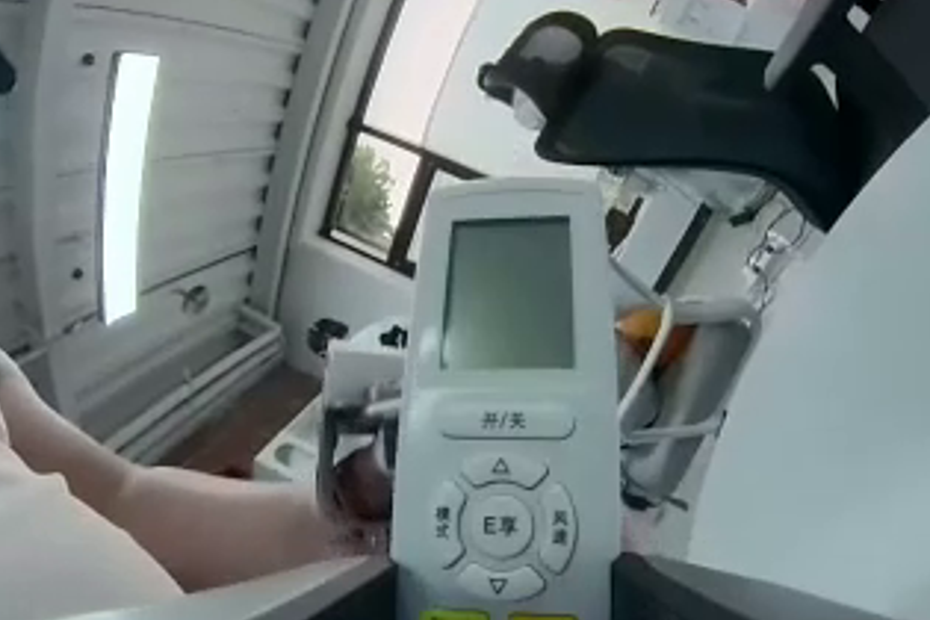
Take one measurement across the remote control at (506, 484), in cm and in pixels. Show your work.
Physical size ≈ 4.9 cm
Endpoints: (390, 492), (617, 477)
Size in pixels = √((617 - 390)² + (492 - 477)²) = 227 px
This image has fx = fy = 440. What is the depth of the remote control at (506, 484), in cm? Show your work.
Depth = focal length × physical size / size in pixels = 440 × 4.9 / 227 = 9.5 cm
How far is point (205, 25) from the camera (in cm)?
171.4
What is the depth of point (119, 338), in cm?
210.1
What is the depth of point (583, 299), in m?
0.10
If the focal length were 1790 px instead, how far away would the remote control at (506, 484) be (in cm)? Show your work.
Depth = focal length × physical size / size in pixels = 1790 × 4.9 / 227 = 38.6 cm
